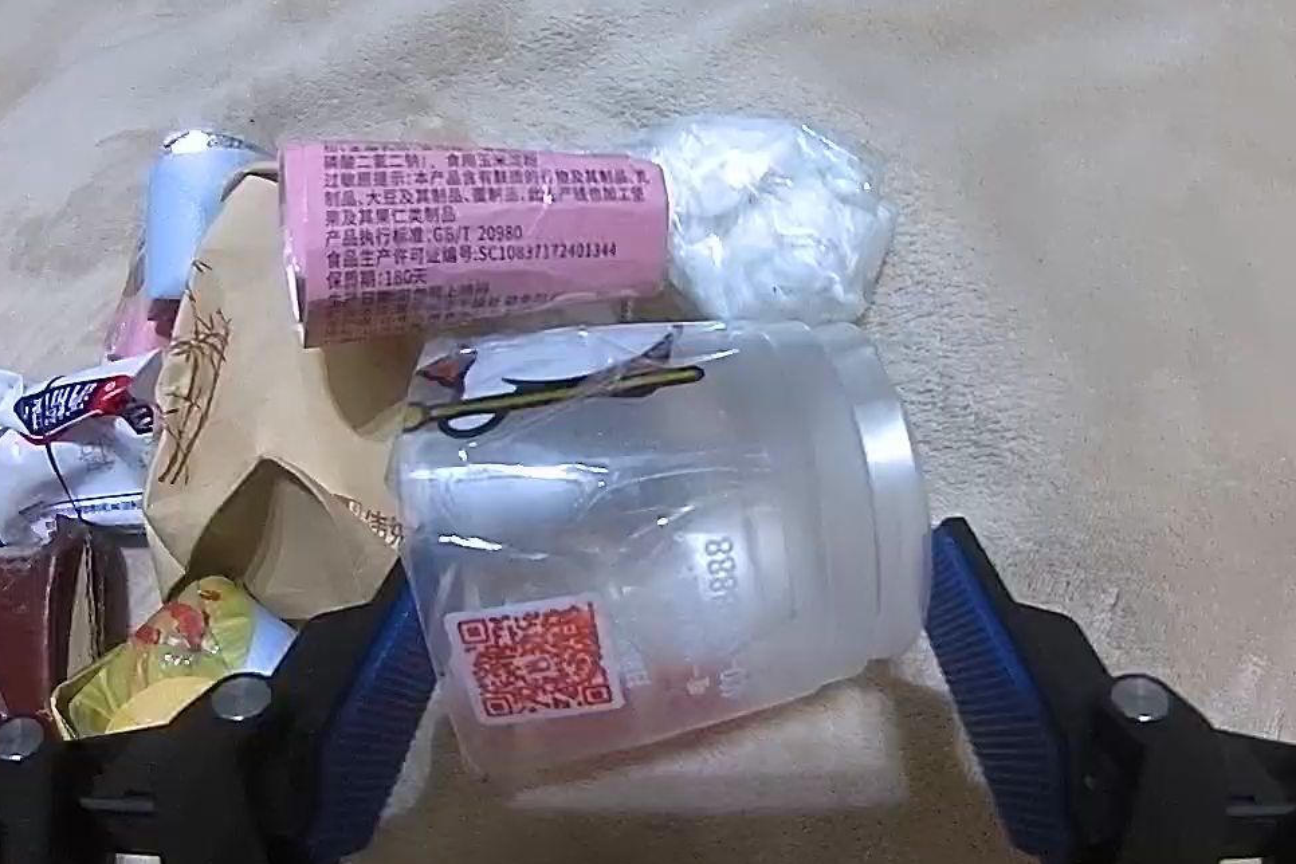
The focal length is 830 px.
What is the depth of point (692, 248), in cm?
15.0
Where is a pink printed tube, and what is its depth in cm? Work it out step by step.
Position in the image: (468, 235)
Endpoints: (468, 147), (488, 318)
Apparent size = √((488 - 468)² + (318 - 147)²) = 172 px
Physical size ≈ 2.7 cm
Depth = focal length × physical size / apparent size = 830 × 2.7 / 172 = 13.0 cm
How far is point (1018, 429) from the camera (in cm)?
15.8
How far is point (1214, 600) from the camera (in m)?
0.134
